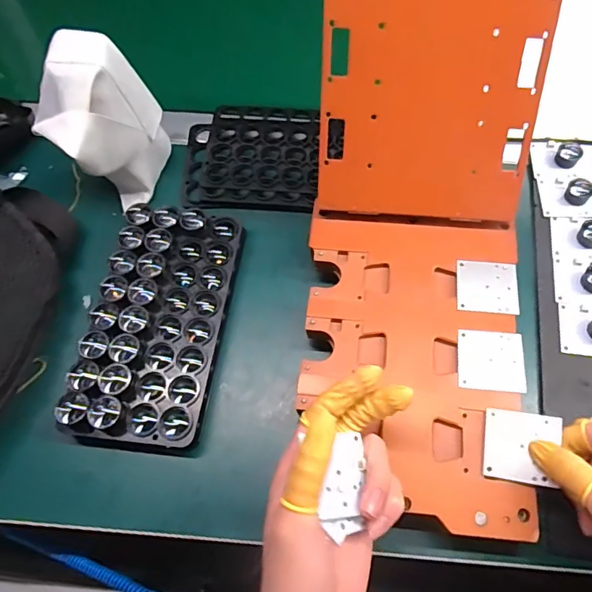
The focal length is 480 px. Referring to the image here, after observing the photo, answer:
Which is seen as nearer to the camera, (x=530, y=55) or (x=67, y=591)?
(x=530, y=55)

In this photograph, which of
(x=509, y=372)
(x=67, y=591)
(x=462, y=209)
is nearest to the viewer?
(x=509, y=372)

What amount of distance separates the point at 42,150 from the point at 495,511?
1.646 ft

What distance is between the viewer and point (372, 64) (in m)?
0.339

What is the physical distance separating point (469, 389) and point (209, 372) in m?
0.196

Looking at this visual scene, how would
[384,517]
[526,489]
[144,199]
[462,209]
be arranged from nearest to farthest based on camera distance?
[384,517]
[526,489]
[462,209]
[144,199]

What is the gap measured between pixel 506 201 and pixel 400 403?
20.0cm

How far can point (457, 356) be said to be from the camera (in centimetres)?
34.4

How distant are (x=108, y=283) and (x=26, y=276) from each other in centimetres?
8.6

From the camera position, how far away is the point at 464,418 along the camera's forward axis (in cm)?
32.5

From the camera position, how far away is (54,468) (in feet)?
1.193

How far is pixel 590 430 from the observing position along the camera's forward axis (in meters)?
0.288

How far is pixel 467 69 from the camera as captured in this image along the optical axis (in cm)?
33.3

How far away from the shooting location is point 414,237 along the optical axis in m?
0.391

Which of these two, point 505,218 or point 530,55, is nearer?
point 530,55

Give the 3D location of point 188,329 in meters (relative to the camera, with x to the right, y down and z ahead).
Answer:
(-0.083, 0.026, 0.386)

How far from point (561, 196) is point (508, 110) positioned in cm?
13.0

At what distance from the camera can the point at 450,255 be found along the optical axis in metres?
0.379

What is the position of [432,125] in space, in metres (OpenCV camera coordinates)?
(0.106, -0.131, 0.354)

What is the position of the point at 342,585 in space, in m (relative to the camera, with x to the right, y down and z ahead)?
(0.026, 0.154, 0.254)

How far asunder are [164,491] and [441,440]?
20.4cm

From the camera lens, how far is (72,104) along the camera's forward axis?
14.78 inches
